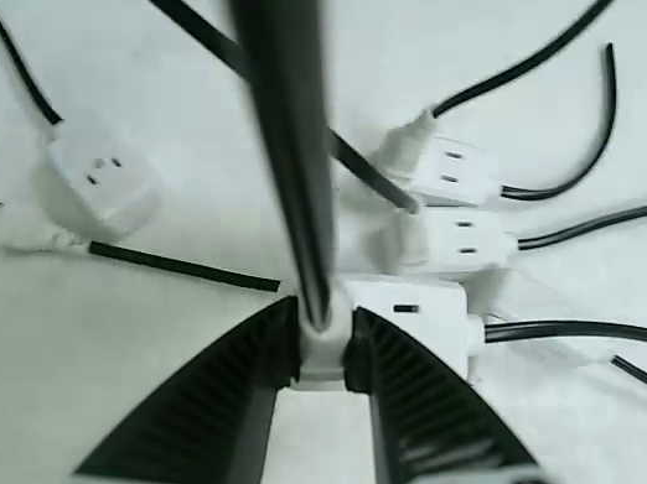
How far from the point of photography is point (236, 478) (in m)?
0.086

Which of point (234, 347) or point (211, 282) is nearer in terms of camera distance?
point (234, 347)

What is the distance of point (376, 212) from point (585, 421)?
0.125 metres

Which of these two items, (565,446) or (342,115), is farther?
(342,115)

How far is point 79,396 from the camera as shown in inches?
8.77

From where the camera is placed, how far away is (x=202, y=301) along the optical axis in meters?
0.237

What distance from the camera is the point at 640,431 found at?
0.740 ft

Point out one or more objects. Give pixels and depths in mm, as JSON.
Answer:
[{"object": "small white plug", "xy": [321, 349], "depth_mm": 128}, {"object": "loose two-prong plug", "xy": [32, 239], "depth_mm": 242}, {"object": "white outlet socket", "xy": [420, 310], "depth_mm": 185}]

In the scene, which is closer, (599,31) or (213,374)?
(213,374)

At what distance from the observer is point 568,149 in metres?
0.269

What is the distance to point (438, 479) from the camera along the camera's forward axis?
78 millimetres

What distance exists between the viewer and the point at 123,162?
242 millimetres

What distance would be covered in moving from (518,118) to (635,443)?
0.156 metres

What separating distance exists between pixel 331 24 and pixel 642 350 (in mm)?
215

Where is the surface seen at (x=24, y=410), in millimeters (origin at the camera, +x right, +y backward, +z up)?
(-115, -221, -65)

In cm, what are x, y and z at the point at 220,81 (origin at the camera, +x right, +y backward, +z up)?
(-5.0, -27.5, 7.8)

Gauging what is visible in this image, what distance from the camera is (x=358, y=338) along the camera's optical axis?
12.5 cm

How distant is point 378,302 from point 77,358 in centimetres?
12.7
